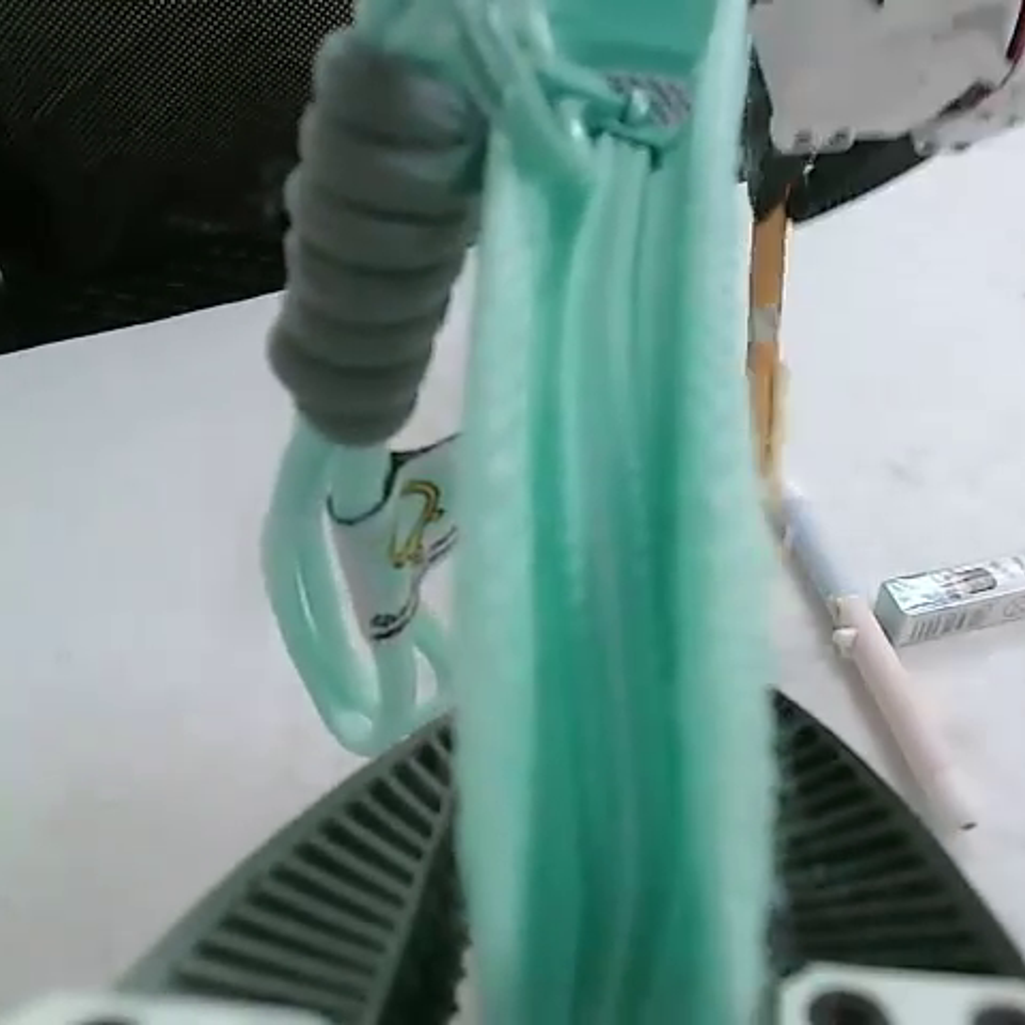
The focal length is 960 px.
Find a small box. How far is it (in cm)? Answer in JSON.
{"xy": [966, 594], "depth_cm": 30.7}
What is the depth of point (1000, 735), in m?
0.284
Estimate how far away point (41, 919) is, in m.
0.250
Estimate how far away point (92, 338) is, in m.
0.433
